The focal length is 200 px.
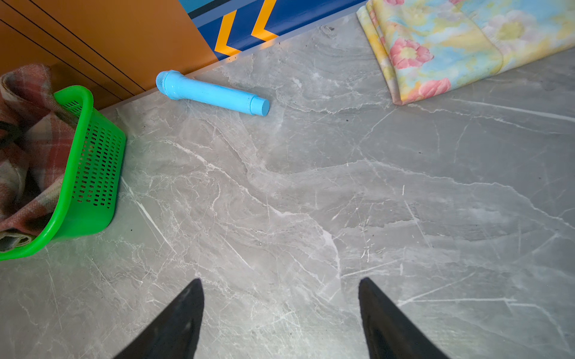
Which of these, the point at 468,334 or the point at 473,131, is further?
the point at 473,131

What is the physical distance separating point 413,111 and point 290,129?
0.166m

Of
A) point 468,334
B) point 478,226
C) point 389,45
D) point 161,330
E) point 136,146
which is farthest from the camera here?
point 136,146

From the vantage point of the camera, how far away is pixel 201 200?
32.3cm

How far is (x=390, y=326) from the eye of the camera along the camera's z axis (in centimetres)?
6.7

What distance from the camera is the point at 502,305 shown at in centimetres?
18.9

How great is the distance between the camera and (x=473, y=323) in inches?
7.54

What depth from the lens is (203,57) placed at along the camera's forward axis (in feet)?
1.410

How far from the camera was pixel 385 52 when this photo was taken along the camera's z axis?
0.954ft

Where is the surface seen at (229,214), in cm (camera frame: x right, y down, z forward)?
(-7.6, 5.7, 30.1)

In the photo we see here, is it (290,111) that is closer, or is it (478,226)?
(478,226)

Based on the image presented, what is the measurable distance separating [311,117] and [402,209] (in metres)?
0.169

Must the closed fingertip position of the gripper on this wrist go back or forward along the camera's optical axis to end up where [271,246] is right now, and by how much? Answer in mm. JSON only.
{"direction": "forward", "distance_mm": 175}

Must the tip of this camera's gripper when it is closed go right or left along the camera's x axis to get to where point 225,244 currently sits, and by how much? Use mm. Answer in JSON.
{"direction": "left", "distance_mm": 78}

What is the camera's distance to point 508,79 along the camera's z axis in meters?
0.242

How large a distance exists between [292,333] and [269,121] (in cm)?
27.2

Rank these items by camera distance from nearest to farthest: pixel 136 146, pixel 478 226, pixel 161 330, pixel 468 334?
1. pixel 161 330
2. pixel 468 334
3. pixel 478 226
4. pixel 136 146

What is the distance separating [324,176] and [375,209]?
74 millimetres

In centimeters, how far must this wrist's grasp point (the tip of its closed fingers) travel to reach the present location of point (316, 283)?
16.9

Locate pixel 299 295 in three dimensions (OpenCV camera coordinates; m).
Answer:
(0.023, 0.137, 0.242)

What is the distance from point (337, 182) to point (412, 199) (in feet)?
0.286

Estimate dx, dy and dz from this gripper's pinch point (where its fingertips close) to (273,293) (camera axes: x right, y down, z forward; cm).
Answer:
(-0.8, 9.0, 15.7)

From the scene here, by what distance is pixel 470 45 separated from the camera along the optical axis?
235 millimetres

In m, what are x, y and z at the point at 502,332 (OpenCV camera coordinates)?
(0.203, 0.135, 0.184)

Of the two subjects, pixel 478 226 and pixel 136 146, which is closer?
pixel 478 226

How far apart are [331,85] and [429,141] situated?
0.506ft

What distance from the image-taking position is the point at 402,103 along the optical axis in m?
0.255
